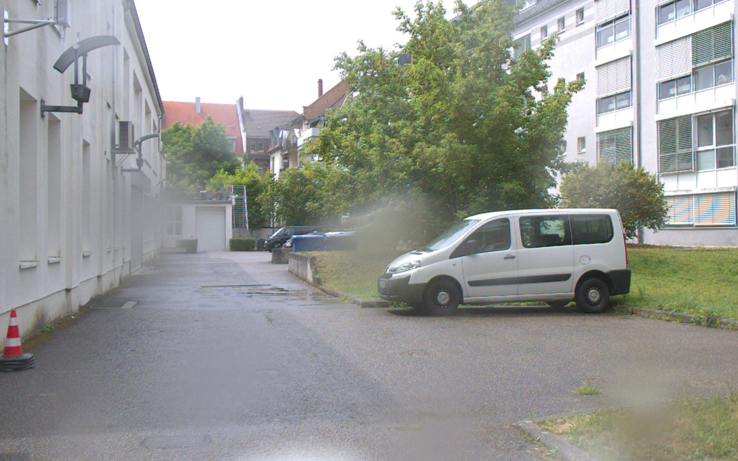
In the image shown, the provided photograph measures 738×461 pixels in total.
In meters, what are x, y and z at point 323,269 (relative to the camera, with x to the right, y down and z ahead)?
(-1.35, 1.11, 23.28)

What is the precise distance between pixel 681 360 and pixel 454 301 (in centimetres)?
629

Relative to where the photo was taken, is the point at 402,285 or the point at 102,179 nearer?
the point at 402,285

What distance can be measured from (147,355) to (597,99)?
32500mm

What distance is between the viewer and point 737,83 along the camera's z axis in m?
29.1

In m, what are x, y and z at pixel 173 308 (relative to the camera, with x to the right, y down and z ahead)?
(-3.80, 1.45, 15.05)

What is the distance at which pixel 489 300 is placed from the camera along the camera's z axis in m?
14.6

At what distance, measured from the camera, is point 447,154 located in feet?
71.3

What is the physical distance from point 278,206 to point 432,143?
47.2 m

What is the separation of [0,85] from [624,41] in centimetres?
3161

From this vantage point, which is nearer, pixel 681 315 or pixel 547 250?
pixel 681 315

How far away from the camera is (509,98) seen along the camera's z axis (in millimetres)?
21988

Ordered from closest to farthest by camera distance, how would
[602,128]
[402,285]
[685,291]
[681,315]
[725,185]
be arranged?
[681,315] → [402,285] → [685,291] → [725,185] → [602,128]

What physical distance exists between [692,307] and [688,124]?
20.7 meters

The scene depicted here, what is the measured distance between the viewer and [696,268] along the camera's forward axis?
63.7ft

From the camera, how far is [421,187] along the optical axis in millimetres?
25280

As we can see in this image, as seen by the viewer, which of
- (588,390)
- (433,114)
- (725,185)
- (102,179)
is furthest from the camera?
(725,185)

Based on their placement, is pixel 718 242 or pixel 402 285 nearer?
pixel 402 285

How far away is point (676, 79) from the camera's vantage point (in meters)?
32.9

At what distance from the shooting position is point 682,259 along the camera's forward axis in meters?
22.6

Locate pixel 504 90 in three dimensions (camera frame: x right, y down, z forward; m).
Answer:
(3.77, -3.71, 21.49)

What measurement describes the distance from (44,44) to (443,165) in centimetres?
1239

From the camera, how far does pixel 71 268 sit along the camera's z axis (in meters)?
13.8
